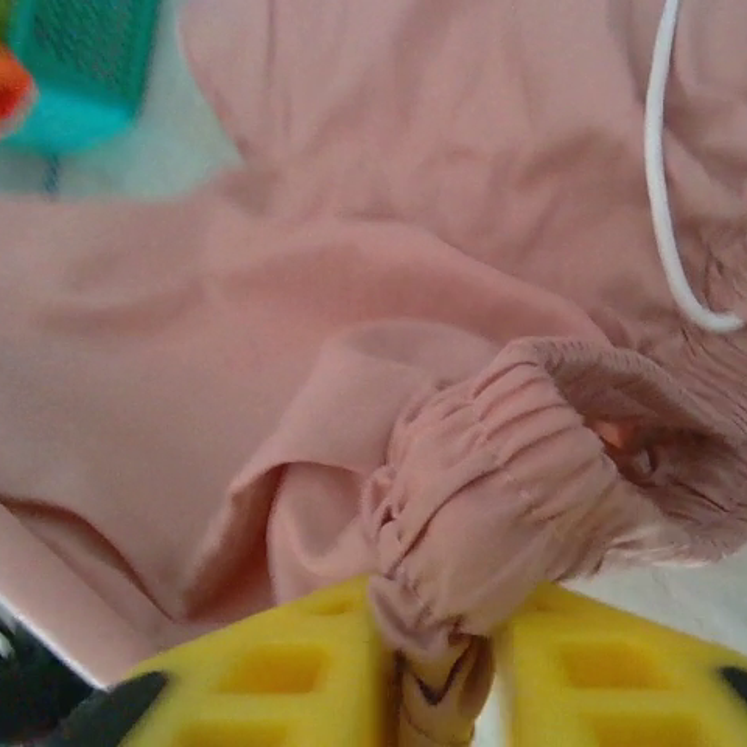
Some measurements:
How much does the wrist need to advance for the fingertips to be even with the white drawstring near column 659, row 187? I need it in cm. About 15 cm.
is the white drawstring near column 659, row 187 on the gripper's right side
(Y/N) Y.
